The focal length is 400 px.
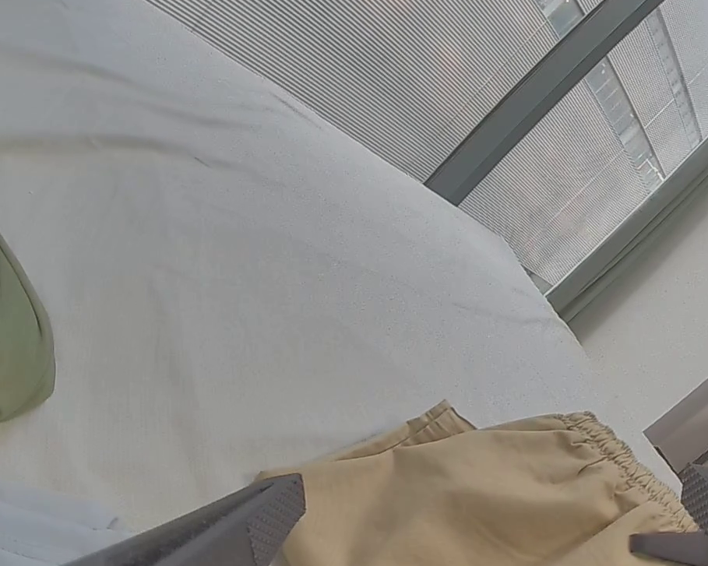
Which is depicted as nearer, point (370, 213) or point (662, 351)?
point (370, 213)

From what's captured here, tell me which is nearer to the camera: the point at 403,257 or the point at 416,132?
the point at 403,257

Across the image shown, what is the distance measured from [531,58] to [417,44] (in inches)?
17.80

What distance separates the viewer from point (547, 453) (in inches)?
10.09

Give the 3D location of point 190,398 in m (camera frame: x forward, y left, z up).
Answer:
(0.293, 0.121, -0.081)

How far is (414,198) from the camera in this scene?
1.14m

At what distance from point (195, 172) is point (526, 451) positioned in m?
0.48

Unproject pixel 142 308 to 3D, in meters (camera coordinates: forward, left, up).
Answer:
(0.320, 0.169, -0.020)

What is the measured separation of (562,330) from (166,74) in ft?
4.04

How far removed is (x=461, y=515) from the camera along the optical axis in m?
0.23

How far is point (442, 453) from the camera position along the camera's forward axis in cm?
27.0

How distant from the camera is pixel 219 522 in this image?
7.5 centimetres

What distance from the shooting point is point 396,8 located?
1.06 meters

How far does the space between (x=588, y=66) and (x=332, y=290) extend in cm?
131.0

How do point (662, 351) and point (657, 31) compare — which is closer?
point (657, 31)

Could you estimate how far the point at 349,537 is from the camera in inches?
9.40

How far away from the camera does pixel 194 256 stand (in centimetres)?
40.1

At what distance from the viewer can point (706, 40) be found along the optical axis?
116.9 cm

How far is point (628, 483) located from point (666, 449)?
2547 millimetres

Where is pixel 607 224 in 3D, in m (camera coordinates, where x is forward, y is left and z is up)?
(1.780, -1.275, 0.308)

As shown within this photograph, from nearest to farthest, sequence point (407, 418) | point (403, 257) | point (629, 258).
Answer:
point (407, 418), point (403, 257), point (629, 258)

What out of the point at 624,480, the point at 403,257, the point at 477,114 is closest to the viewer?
the point at 624,480

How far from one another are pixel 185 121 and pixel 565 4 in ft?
4.36
